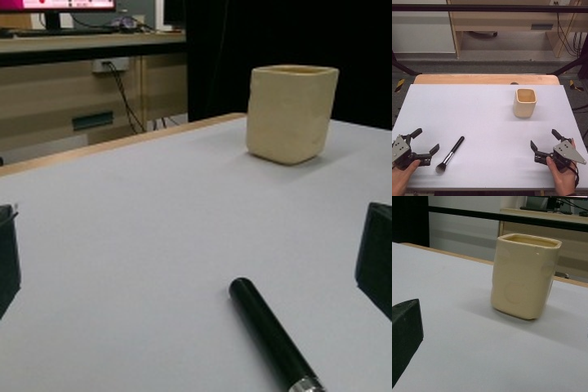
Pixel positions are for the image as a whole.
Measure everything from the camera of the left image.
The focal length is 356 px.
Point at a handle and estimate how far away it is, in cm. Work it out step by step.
Pixel: (271, 335)
Opposite edges: (263, 346), (285, 332)
Size in pixels = sqrt((285 - 263)**2 + (346 - 332)**2) = 26 px
Physical size ~ 1.4 cm
Depth = focal length * physical size / size in pixels = 356 * 1.4 / 26 = 19.2 cm
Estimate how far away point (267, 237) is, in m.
0.29
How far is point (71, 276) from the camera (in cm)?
25.4
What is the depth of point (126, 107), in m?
1.72
